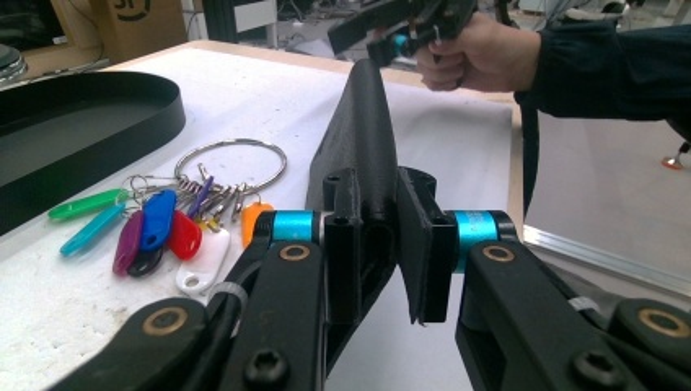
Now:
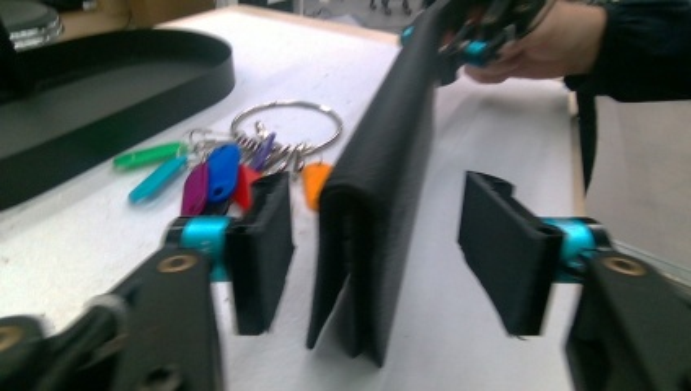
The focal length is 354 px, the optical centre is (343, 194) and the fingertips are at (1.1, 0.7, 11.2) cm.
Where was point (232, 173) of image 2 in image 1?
[166, 220]
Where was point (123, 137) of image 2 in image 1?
[63, 187]
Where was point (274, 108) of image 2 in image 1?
[222, 147]
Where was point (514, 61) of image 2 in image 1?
[458, 68]
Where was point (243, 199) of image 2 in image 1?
[177, 246]
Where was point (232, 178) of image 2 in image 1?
[166, 225]
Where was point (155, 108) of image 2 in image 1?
[100, 154]
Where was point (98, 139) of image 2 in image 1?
[37, 190]
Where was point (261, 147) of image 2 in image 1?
[201, 190]
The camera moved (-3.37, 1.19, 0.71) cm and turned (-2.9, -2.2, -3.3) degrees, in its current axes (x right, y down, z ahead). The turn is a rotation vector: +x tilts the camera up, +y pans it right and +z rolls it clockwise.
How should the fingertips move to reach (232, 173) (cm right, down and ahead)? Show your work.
In image 1: (166, 220)
Lens distortion: small
Without the rotation = (166, 220) rotated by (2.9, 2.2, 3.3) degrees = (182, 192)
Disparity in x = 182 − 232 = -50 px
Pixels from centre = 182 − 343 = -161 px
Depth = (focal length × move right − pixels from centre × move ahead) / disparity = (354 × (-3.37) − (-161) × 0.71) / (-50) = (-1192.98 − (-114.31)) / (-50) = -1078.67 / (-50) = 21.6 cm
Right of the camera = (x − centre x) × depth / focal length = (232 − 343) × 21.6 / 354 = -6.8 cm
Down from the camera = (y − centre y) × depth / focal length = (173 − 194) × 21.6 / 354 = -1.3 cm
Offset = (right, down, depth) − fingertips = (-6.8, -1.3, 21.6) − (1.1, 0.7, 11.2) = (-7.9, -2.0, 10.4) cm
Would the fingertips close on that exact spot? no
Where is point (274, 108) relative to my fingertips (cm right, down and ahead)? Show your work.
In image 1: (222, 147)
Lens distortion: small
Without the rotation = (222, 147) rotated by (2.9, 2.2, 3.3) degrees = (239, 123)
Disparity in x = 239 − 274 = -35 px
Pixels from centre = 239 − 343 = -104 px
Depth = (focal length × move right − pixels from centre × move ahead) / disparity = (354 × (-3.37) − (-104) × 0.71) / (-35) = (-1192.98 − (-73.84)) / (-35) = -1119.14 / (-35) = 32.0 cm
Right of the camera = (x − centre x) × depth / focal length = (274 − 343) × 32.0 / 354 = -6.2 cm
Down from the camera = (y − centre y) × depth / focal length = (108 − 194) × 32.0 / 354 = -7.8 cm
Offset = (right, down, depth) − fingertips = (-6.2, -7.8, 32.0) − (1.1, 0.7, 11.2) = (-7.3, -8.5, 20.8) cm
Would the fingertips close on that exact spot? no
